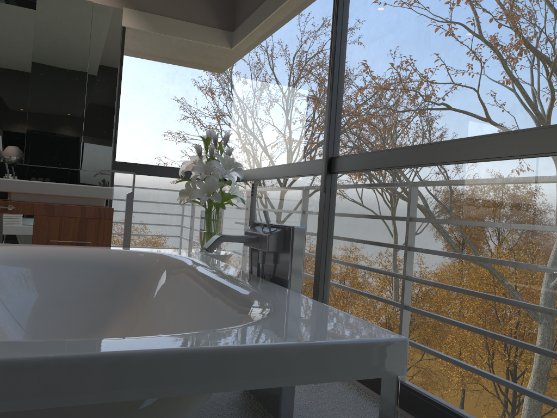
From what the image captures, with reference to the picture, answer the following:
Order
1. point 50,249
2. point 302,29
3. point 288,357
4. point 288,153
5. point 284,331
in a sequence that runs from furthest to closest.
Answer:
1. point 288,153
2. point 302,29
3. point 50,249
4. point 284,331
5. point 288,357

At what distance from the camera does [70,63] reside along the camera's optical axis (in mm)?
3742

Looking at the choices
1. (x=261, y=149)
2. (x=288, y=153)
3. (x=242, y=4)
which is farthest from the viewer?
(x=288, y=153)

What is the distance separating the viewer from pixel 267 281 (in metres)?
1.78

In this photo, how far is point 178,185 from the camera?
21.6 ft

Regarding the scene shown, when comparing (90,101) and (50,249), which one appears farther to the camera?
(90,101)

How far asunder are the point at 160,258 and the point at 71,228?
1203 mm

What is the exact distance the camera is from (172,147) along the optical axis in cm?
662

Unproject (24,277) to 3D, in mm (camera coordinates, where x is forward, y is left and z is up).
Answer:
(2287, 1206, -347)

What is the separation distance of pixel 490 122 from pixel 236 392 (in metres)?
10.3

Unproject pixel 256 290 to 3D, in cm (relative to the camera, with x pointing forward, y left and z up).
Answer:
(158, 7, -28)

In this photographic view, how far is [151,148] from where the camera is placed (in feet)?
21.2

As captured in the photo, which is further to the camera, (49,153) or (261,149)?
(261,149)

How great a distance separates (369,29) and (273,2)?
1.00 m

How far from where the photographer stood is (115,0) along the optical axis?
3.90m

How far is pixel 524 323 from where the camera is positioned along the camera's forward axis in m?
29.5

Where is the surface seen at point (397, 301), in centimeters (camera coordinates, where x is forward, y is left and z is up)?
(2939, -727, -591)

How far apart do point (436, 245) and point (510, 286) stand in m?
10.4

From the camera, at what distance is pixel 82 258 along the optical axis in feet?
8.04

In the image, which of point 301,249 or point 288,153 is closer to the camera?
point 301,249

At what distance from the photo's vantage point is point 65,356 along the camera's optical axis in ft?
2.59

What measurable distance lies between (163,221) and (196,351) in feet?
18.7

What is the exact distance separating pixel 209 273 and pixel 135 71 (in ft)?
17.2
